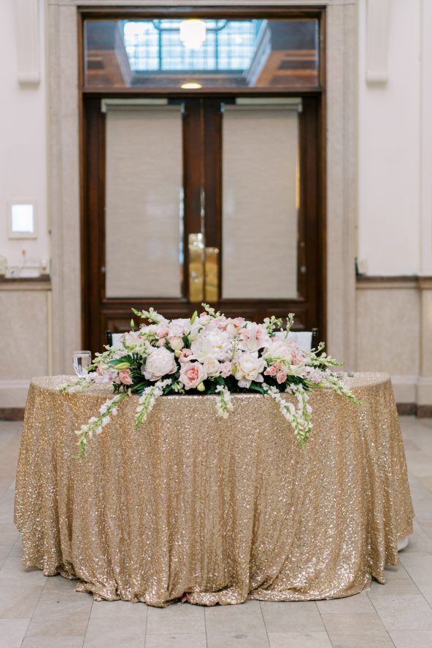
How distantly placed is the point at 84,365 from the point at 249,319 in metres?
3.90

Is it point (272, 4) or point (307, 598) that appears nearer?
point (307, 598)

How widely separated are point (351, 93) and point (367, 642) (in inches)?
197

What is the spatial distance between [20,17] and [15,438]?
3.14 m

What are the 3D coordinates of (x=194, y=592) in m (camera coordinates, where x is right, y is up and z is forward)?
(-0.08, -1.01, 3.57)

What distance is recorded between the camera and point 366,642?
3.19 m

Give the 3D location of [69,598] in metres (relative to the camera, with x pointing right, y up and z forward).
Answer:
(-0.56, -1.05, 3.62)

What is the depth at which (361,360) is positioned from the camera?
24.4 ft

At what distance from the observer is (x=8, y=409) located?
7325 mm

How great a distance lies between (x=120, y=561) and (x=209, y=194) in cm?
441

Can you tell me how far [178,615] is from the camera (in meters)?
3.43

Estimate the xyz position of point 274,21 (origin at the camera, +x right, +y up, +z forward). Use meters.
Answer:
(0.46, 2.38, 7.36)

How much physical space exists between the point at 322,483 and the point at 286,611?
1.61ft

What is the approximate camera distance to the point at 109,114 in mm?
7499

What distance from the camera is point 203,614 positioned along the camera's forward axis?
3450 mm

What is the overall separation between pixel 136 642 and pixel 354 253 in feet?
15.3

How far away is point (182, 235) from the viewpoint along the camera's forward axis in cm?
758

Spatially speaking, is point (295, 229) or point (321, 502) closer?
point (321, 502)

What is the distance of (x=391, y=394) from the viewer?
3.92 metres

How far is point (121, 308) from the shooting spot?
24.9ft
